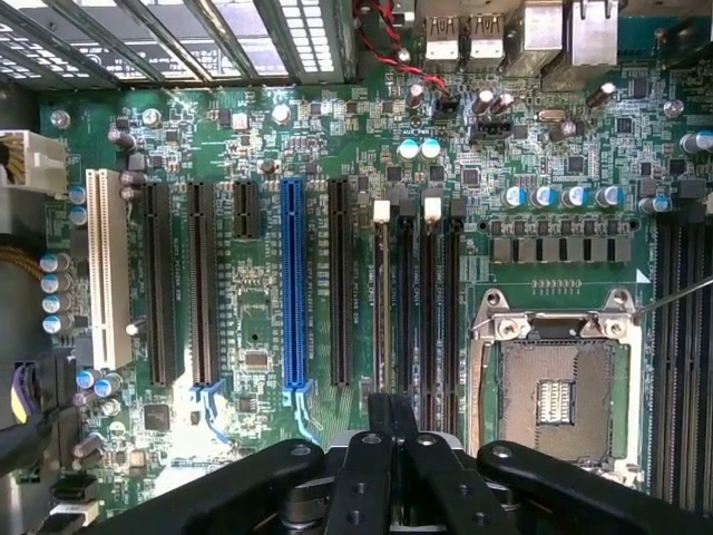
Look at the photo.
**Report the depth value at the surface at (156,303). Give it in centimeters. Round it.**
19 cm

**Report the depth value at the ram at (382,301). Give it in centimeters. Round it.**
19 cm

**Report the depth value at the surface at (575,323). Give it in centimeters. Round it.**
19 cm

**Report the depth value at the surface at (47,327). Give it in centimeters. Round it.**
19 cm

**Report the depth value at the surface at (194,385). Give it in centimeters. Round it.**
20 cm

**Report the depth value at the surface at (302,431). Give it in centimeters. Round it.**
20 cm

